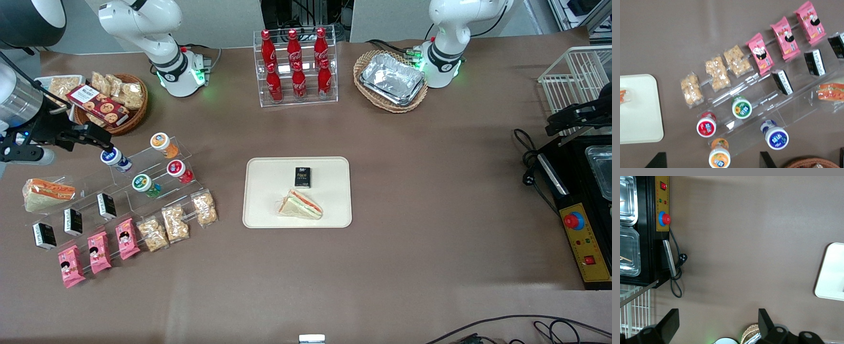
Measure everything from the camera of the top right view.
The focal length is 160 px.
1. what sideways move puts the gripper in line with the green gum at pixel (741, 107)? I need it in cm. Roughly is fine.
Roughly 6 centimeters right.
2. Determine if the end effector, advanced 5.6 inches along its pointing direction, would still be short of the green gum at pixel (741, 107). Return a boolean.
true
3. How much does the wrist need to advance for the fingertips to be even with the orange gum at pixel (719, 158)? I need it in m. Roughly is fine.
I'd say 0.23 meters.
